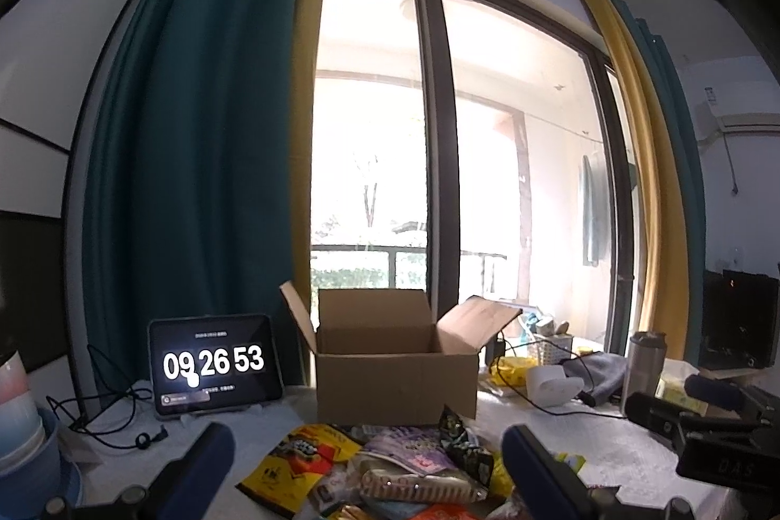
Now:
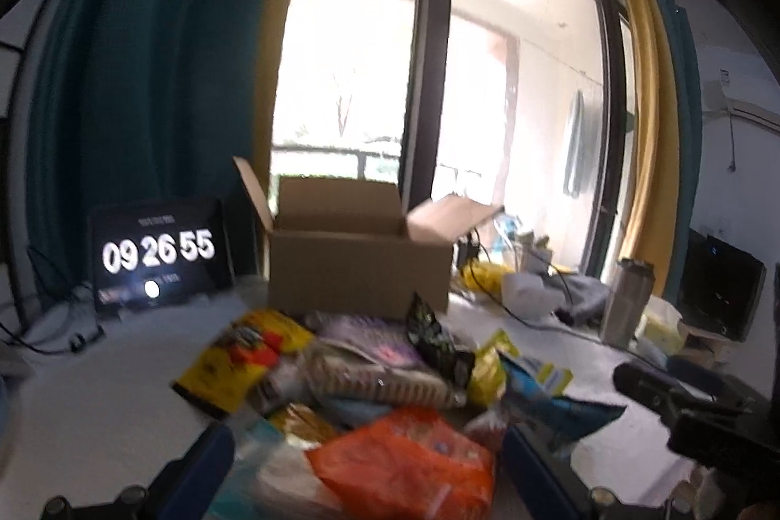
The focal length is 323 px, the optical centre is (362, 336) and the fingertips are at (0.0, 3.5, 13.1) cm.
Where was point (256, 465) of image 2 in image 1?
out of view
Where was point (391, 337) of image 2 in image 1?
[425, 446]
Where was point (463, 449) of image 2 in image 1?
out of view
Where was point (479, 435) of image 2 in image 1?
out of view
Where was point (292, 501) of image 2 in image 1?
out of view
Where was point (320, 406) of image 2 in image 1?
[368, 507]
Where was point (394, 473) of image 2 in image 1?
out of view
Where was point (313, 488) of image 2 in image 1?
out of view
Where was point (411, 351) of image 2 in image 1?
[442, 456]
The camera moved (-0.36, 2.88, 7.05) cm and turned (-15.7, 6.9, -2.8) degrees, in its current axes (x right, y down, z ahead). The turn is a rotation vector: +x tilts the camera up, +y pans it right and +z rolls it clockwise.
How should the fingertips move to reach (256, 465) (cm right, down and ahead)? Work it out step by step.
In image 1: out of view, so can't triangulate
Estimated depth ≈ 16.6 cm
Right of the camera ≈ -6.1 cm
Down from the camera ≈ 7.4 cm
Offset = (right, down, depth) - fingertips = (-6.1, 7.4, 16.6) - (0.0, 3.5, 13.1) = (-6.1, 3.9, 3.5) cm
Between the fingers? no
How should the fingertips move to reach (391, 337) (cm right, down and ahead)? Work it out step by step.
In image 1: (425, 446)
Lens distortion: too large to triangulate
Estimated depth ≈ 34.2 cm
Right of the camera = (x - centre x) · depth / focal length = (391 - 362) · 34.2 / 323 = 3.1 cm
Down from the camera = (y - centre y) · depth / focal length = (337 - 336) · 34.2 / 323 = 0.1 cm
Offset = (right, down, depth) - fingertips = (3.1, 0.1, 34.2) - (0.0, 3.5, 13.1) = (3.1, -3.4, 21.1) cm
Between the fingers? no
